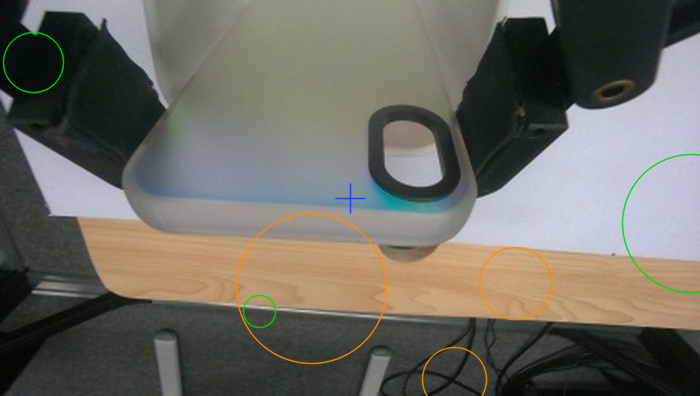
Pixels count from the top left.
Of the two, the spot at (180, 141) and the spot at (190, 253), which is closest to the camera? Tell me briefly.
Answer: Pretty sure it's the spot at (180, 141).
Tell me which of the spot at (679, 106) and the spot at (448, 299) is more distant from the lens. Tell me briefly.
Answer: the spot at (448, 299)
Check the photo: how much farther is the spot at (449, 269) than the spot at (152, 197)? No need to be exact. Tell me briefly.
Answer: About 0.24 m further away.
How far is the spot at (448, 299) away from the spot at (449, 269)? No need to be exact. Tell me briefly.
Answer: Around 0.04 m.
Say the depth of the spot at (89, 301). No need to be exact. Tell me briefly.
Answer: Close to 1.05 m.
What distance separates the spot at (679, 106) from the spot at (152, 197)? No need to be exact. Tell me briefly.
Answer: Somewhere around 0.28 m.
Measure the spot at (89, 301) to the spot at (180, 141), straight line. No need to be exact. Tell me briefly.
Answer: approx 1.26 m
